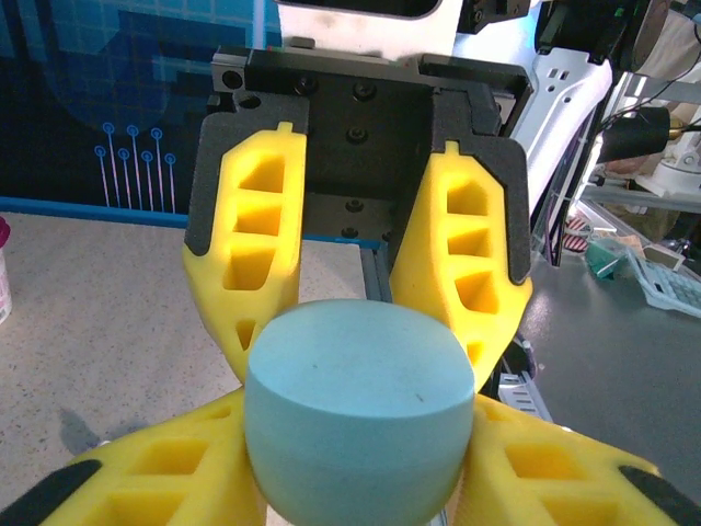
<question>the depth at the surface at (579, 477) (cm)?</question>
<answer>6.2</answer>
<question>the depth at the surface at (184, 465) (cm)?</question>
<answer>7.0</answer>
<question>the depth at the surface at (544, 176) (cm)?</question>
<answer>40.0</answer>
<question>the depth at the surface at (114, 118) (cm)?</question>
<answer>65.5</answer>
<question>the depth at the surface at (158, 387) (cm)?</question>
<answer>40.8</answer>
<question>the depth at the surface at (689, 174) (cm)?</question>
<answer>110.4</answer>
<question>What depth does the camera see the surface at (209, 437) at (cm)?</question>
<answer>6.9</answer>
<question>Measure the straight-line distance from the surface at (158, 387) to the surface at (114, 118). In cm, please.</question>
<answer>46.0</answer>
